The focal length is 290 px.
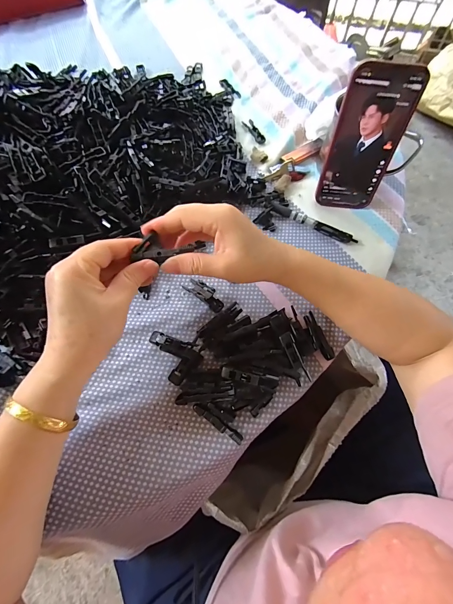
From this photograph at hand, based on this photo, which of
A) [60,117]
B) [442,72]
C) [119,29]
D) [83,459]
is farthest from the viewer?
[442,72]

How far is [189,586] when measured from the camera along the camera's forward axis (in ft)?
1.363

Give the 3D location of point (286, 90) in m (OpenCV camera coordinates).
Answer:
(0.107, -0.378, 0.519)

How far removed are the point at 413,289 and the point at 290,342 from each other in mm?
1274

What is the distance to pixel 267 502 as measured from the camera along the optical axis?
427mm

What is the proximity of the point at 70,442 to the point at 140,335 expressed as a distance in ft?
0.382

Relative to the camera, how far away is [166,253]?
256mm

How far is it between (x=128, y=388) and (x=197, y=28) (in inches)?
28.57

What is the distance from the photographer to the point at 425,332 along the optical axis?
298 mm

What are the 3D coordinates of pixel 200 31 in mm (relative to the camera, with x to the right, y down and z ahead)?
(-54, -558, 600)

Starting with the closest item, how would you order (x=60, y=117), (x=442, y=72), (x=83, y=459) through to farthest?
(x=83, y=459)
(x=60, y=117)
(x=442, y=72)

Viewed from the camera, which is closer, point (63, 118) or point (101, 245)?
point (101, 245)

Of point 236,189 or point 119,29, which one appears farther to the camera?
point 119,29

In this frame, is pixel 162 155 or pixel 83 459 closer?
pixel 83 459

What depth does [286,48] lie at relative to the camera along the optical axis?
0.585 meters

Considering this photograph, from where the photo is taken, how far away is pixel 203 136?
1.370 feet

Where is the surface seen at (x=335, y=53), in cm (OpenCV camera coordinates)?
(21.8, -49.7, 57.8)

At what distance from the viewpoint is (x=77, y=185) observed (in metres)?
0.342

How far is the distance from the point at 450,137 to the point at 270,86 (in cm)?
188.4

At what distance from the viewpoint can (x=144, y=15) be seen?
0.616m

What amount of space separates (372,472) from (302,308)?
429 mm

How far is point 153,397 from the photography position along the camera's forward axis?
0.982ft

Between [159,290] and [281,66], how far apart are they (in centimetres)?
51.6
